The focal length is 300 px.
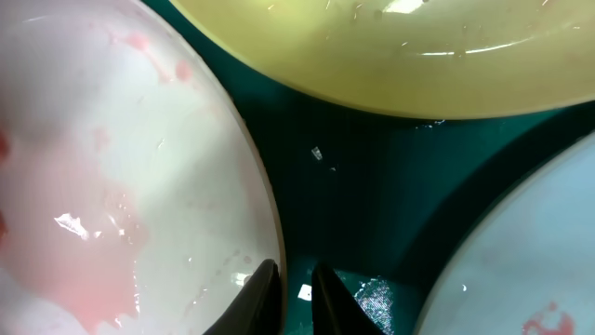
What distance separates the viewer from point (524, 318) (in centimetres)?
9.4

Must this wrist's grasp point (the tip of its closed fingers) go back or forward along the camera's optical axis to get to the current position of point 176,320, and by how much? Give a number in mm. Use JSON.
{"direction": "forward", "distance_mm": 21}

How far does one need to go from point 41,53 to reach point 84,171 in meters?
0.046

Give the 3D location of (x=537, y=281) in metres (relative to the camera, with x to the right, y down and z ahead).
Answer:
(0.075, 0.035, 0.092)

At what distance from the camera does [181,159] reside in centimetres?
10.7

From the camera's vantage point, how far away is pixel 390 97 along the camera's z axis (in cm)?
8.0

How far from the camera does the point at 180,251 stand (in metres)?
0.112

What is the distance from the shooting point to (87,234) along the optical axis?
122 millimetres

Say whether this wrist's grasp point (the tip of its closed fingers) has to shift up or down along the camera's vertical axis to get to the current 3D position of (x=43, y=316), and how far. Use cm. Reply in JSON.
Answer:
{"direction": "down", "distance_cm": 3.2}

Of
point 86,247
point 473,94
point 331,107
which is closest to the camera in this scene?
point 473,94

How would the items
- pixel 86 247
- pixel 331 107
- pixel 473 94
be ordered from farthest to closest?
pixel 86 247 → pixel 331 107 → pixel 473 94

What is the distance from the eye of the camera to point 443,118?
7.6cm

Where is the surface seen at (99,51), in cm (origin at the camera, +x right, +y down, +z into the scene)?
(-7.0, -4.1, 10.7)

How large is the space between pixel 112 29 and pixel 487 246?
14.3 cm

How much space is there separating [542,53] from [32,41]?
0.166 meters

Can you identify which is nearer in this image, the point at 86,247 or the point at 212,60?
the point at 212,60

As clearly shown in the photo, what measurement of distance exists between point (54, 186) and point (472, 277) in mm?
158

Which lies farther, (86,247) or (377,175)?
(86,247)

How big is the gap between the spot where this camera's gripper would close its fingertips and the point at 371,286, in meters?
0.030

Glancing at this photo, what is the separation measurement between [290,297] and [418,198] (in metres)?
0.058

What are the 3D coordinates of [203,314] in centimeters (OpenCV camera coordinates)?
(-3.5, 5.6, 11.4)

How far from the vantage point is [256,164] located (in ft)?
0.334

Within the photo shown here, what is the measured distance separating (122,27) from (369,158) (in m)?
0.096

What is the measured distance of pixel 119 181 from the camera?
11.5cm

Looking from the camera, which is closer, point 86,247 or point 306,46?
point 306,46

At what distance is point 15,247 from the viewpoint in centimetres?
13.1

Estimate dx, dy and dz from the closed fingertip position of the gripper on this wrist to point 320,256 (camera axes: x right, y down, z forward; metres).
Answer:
(0.009, -0.003, 0.013)
